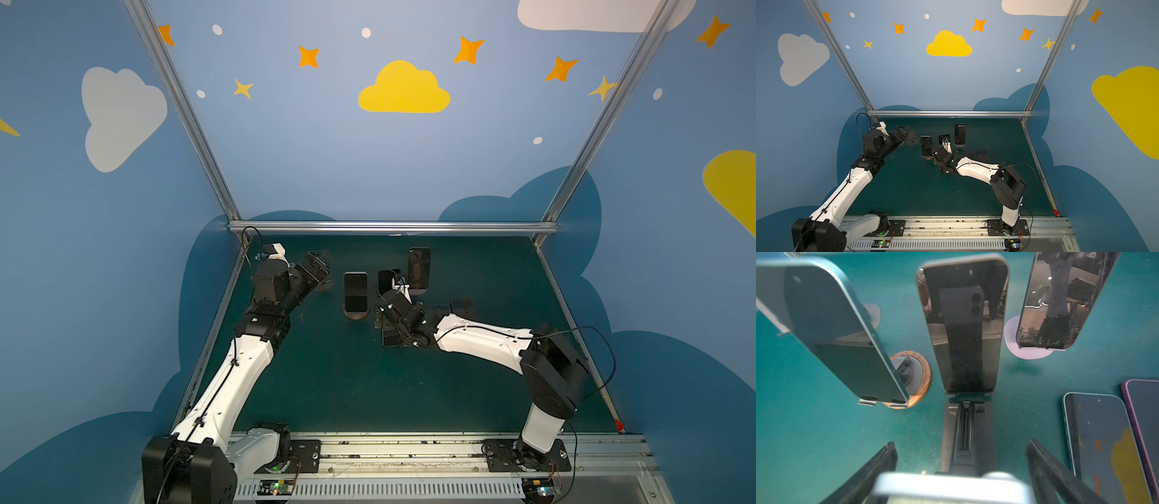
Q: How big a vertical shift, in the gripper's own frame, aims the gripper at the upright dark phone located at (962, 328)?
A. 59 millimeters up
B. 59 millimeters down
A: A. 59 millimeters up
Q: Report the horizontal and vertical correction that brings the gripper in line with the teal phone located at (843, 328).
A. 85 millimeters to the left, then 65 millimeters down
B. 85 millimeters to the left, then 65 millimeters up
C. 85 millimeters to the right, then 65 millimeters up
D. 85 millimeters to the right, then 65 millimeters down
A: B. 85 millimeters to the left, then 65 millimeters up
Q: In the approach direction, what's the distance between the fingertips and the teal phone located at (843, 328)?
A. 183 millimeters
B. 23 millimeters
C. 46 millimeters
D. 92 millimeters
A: C. 46 millimeters
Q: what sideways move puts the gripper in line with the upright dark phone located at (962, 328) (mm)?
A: 6 millimeters to the right.
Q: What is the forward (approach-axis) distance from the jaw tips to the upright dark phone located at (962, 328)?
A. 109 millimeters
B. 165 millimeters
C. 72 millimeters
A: C. 72 millimeters
